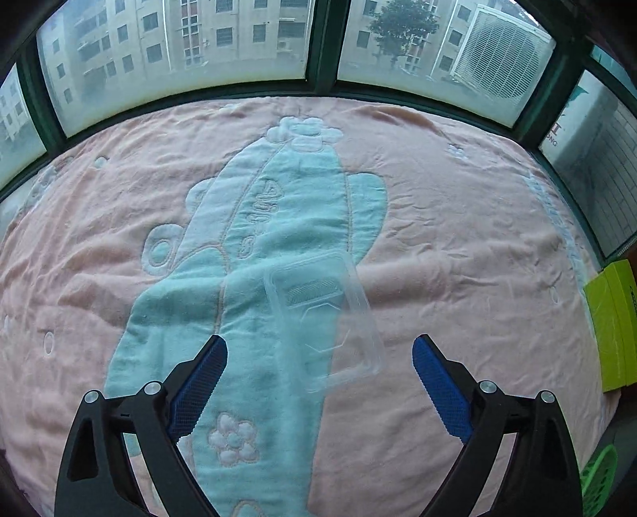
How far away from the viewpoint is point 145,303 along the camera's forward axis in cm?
16.2

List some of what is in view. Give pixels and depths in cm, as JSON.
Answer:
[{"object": "pink blanket", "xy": [458, 247], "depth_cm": 22.6}]

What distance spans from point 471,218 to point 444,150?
0.472 feet

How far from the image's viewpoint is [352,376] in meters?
0.160

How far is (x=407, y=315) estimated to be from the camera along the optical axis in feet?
0.609

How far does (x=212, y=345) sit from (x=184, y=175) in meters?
0.219

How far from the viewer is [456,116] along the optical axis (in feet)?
1.361

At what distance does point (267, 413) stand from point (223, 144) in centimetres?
29.3

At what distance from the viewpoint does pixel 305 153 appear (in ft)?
0.872

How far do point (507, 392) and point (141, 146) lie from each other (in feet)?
1.761

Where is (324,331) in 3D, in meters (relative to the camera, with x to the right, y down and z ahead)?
(0.005, 0.044, 0.173)

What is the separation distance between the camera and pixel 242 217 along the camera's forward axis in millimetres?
214

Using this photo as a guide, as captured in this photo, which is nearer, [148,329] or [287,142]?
[148,329]

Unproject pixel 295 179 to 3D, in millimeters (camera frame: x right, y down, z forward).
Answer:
(-23, -95, 243)

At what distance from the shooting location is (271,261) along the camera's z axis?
192 mm

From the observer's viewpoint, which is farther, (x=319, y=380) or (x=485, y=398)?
(x=319, y=380)

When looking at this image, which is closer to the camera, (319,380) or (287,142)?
(319,380)

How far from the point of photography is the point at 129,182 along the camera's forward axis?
22.2cm
